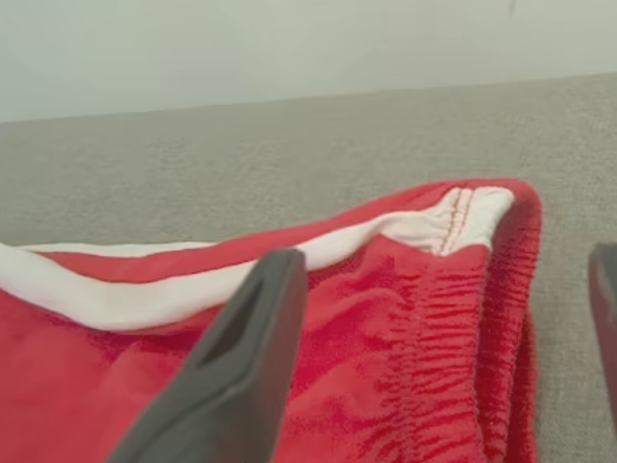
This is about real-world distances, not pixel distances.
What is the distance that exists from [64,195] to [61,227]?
42 mm

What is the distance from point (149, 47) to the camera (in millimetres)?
689

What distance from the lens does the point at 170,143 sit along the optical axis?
447mm

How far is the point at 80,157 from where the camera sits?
46.4cm

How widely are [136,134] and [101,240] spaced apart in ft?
0.460

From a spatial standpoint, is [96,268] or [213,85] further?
[213,85]

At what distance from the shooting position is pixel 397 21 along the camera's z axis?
1.889ft

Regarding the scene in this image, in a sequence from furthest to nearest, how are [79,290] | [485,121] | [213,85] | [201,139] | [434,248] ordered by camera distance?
[213,85], [201,139], [485,121], [79,290], [434,248]

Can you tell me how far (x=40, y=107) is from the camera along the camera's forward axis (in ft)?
2.553

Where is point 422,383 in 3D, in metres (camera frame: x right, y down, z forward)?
(0.024, 0.031, 0.145)

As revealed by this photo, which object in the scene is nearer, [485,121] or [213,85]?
[485,121]

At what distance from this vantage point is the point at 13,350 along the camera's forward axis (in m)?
0.271

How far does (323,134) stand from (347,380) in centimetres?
25.4

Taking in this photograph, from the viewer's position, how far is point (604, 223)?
0.818 ft

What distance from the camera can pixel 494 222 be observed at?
0.165m

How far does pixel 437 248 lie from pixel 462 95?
25.1cm

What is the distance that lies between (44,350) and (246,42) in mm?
432

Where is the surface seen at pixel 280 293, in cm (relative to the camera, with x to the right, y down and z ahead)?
(-0.3, 0.9, 10.2)

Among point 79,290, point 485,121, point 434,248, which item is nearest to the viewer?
point 434,248

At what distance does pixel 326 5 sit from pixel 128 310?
406 mm

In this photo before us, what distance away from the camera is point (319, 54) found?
622 mm

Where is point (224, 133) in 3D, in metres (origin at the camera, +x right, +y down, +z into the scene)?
(-0.046, -0.057, 0.437)

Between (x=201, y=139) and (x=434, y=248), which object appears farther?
(x=201, y=139)
